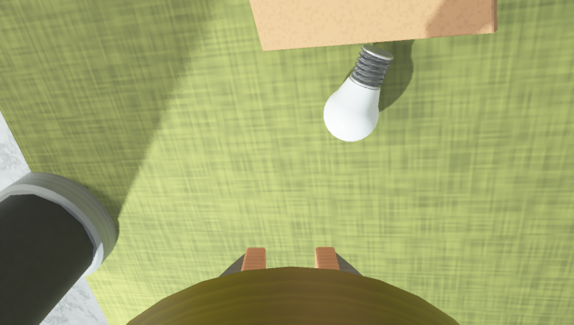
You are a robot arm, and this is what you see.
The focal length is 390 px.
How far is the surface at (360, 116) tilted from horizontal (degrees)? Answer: 27°
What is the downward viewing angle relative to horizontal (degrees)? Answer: 59°
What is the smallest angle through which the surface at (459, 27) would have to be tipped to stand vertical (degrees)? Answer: 58°
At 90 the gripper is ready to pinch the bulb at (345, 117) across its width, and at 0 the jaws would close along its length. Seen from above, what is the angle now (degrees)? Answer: 72°
